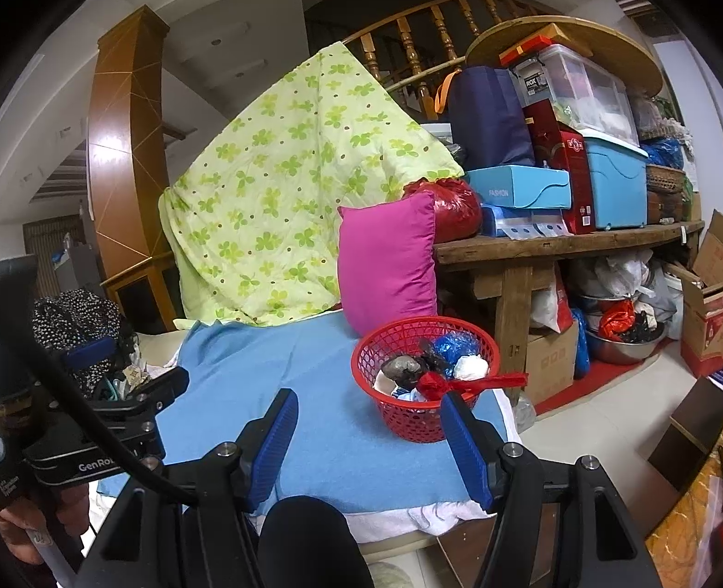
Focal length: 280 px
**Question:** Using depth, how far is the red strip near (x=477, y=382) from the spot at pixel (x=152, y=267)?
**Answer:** about 143.5 cm

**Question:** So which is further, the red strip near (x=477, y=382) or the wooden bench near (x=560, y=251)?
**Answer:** the wooden bench

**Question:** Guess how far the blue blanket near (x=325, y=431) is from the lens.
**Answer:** about 47.7 cm

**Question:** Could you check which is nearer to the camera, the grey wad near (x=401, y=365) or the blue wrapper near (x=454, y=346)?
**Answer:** the grey wad

